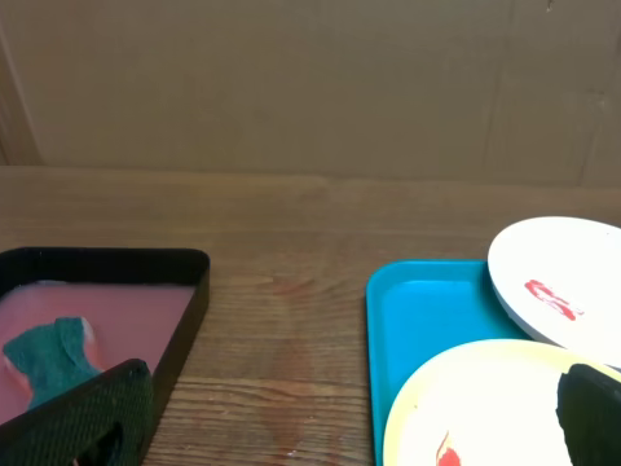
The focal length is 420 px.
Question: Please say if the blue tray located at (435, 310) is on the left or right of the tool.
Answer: right

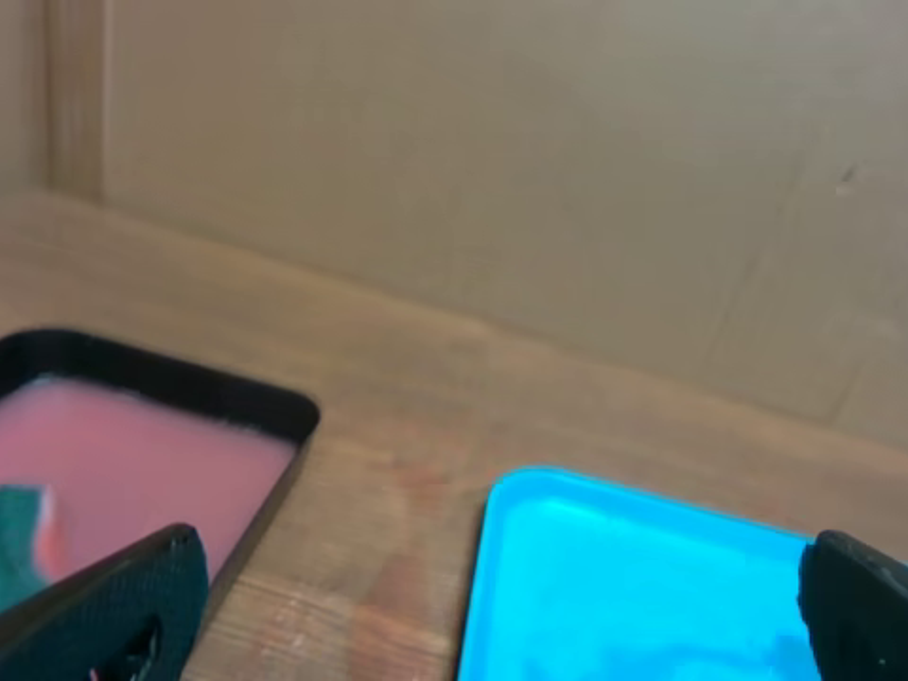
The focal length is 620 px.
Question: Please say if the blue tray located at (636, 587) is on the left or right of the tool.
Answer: right

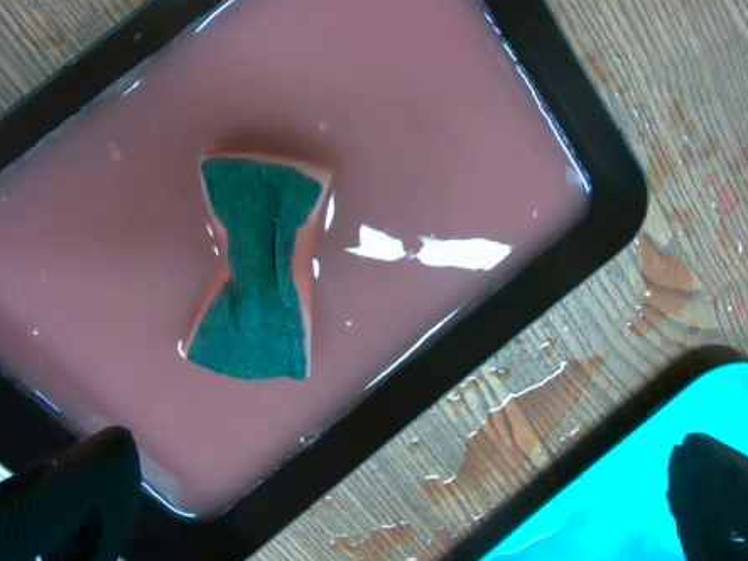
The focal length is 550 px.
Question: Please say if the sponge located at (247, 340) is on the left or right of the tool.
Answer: left

